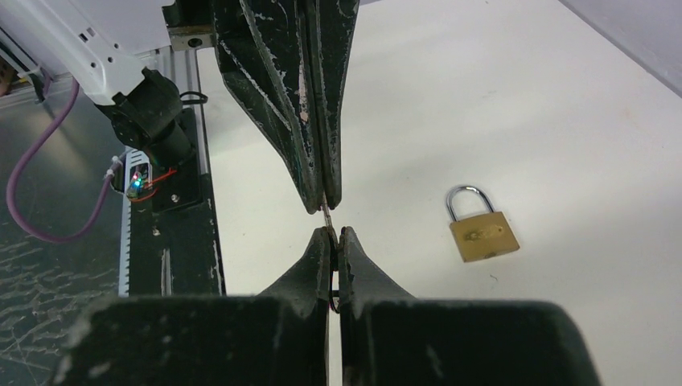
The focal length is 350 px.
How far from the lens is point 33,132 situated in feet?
1.988

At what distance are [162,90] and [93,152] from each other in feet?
0.771

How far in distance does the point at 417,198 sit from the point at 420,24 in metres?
0.392

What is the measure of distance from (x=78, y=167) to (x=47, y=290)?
204 mm

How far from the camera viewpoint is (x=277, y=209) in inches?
18.80

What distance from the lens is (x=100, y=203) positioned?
50.1 centimetres

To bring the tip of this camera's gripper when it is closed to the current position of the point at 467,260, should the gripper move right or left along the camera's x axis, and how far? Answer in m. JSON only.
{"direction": "right", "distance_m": 0.152}

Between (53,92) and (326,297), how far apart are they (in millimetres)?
829

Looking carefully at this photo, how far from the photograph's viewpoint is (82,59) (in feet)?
1.179

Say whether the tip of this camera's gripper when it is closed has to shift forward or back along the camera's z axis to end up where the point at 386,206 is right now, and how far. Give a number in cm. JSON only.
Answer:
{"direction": "forward", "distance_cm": 31.5}

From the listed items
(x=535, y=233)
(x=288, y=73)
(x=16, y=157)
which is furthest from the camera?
(x=16, y=157)

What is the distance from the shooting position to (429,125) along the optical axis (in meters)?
0.531

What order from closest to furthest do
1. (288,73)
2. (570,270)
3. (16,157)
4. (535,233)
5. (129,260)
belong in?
1. (288,73)
2. (570,270)
3. (535,233)
4. (129,260)
5. (16,157)

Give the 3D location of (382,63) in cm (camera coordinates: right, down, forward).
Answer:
(7.7, -23.3, 61.6)

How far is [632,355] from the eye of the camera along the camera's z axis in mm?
347

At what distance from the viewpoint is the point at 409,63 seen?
2.000 feet

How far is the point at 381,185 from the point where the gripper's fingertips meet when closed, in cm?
34.0

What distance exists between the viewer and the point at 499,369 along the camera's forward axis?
0.030 m

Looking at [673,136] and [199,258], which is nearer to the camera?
[199,258]

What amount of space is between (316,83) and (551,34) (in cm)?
67.6

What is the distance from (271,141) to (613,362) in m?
0.406

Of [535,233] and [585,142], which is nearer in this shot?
[535,233]

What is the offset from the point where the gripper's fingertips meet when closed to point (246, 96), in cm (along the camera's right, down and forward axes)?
(-4.1, -6.2, 1.0)

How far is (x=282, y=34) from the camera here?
0.113m

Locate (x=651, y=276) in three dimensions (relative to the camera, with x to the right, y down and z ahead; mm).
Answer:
(348, 91, 384)

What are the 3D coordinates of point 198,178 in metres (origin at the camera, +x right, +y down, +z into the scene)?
(-0.208, -0.024, 0.511)

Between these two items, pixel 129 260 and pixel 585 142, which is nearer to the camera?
pixel 129 260
